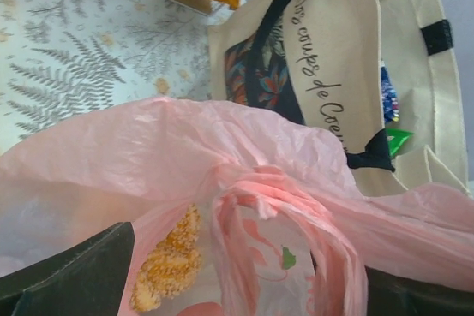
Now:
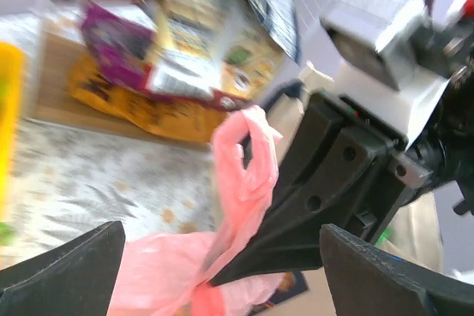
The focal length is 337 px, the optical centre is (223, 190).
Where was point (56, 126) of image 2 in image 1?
out of view
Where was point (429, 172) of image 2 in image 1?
out of view
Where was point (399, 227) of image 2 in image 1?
[420, 133]
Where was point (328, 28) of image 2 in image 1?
moved
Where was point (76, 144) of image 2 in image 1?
out of view
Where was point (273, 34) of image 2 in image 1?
out of view
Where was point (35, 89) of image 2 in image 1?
out of view
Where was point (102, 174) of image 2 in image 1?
[82, 19]
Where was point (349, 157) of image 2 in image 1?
out of view
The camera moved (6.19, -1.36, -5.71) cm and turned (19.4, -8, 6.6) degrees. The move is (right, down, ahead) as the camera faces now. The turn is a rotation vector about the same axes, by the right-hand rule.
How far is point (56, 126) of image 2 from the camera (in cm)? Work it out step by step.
Match in image 1: out of view, so can't triangulate
Estimated depth: about 48.2 cm
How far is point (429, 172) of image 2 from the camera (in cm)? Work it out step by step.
Match in image 1: out of view, so can't triangulate
Estimated depth: about 16.0 cm
